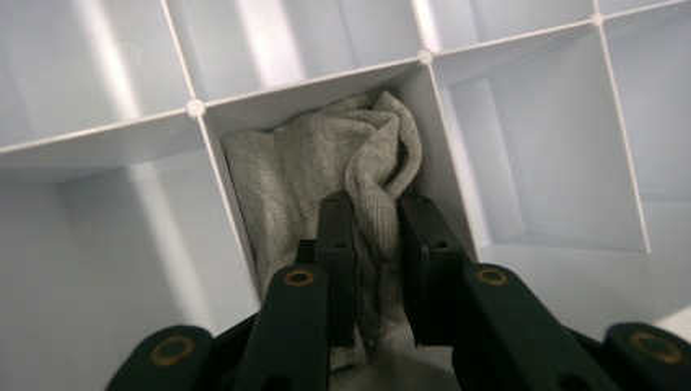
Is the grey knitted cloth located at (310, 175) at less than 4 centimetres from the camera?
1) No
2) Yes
1)
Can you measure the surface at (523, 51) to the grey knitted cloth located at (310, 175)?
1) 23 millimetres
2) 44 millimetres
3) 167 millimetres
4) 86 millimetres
4)
